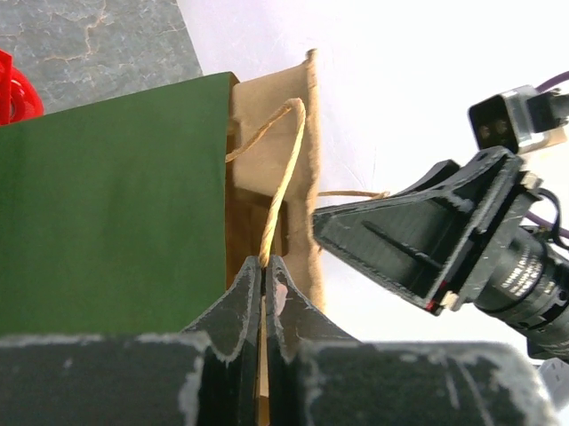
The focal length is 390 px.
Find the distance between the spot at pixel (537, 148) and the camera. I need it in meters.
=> That's 0.245 m.
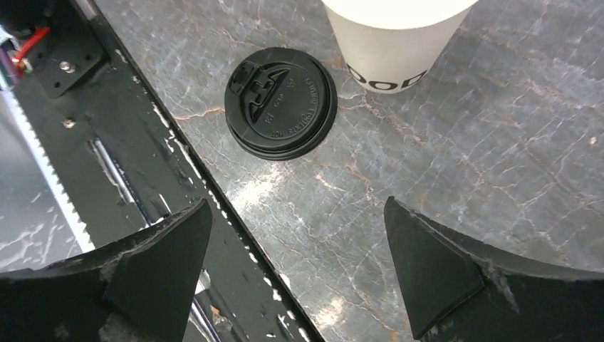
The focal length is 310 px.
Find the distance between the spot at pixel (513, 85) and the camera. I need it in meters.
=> That's 0.213 m.
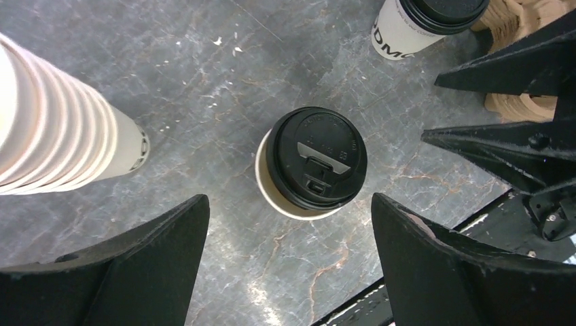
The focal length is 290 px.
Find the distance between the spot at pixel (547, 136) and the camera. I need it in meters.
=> That's 0.147 m.
